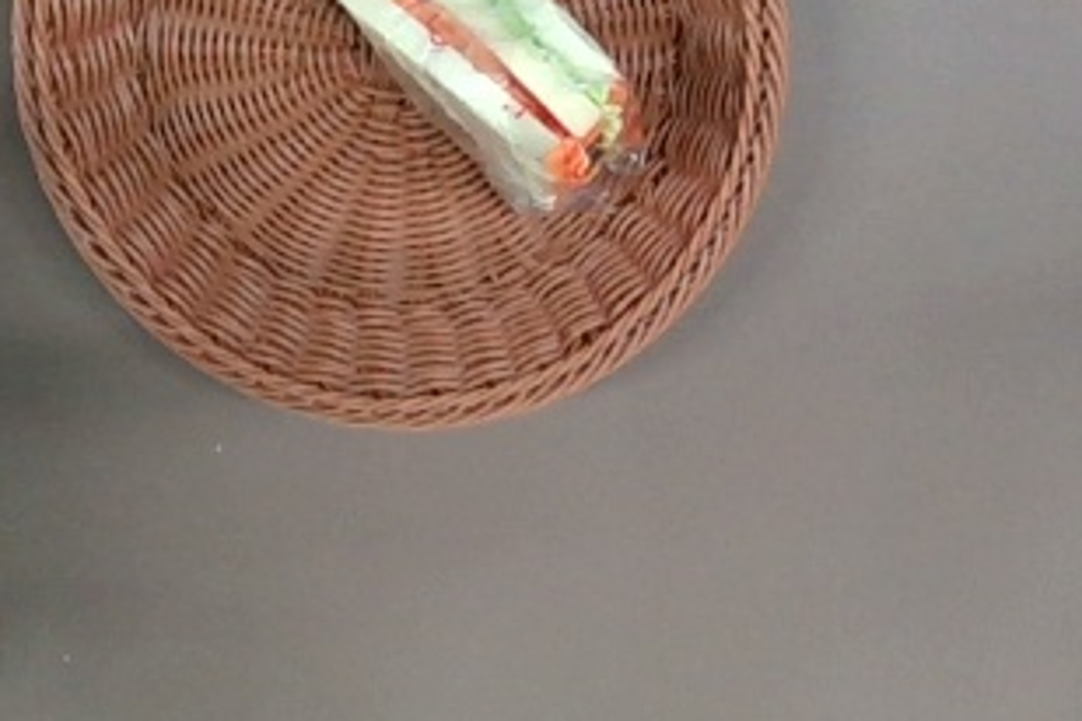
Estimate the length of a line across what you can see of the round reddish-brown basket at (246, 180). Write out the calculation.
Actual span ≈ 28.7 cm
Opposite edges: (15, 36), (786, 36)
Apparent span = 786 - 15 = 771 px
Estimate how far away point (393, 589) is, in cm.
64.1
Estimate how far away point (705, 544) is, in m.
0.634
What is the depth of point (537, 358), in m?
0.555
